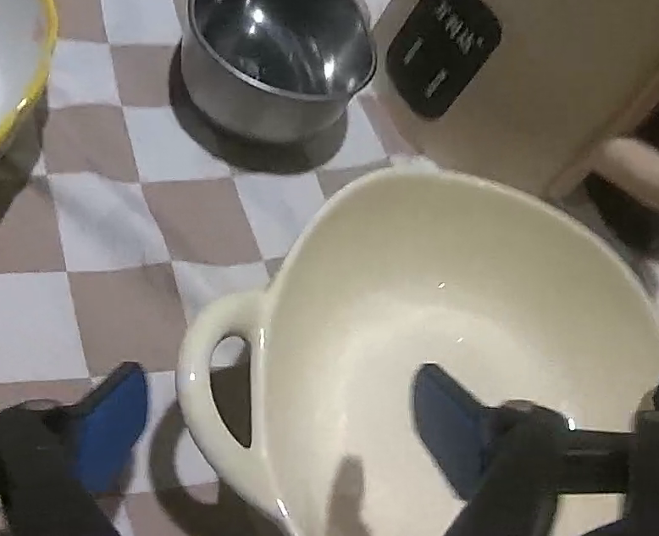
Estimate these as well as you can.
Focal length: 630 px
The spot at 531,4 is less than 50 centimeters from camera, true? yes
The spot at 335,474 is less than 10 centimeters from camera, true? no
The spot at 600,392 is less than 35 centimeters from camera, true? yes
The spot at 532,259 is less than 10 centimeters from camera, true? no
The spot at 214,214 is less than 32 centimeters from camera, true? yes
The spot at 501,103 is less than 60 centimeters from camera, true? yes
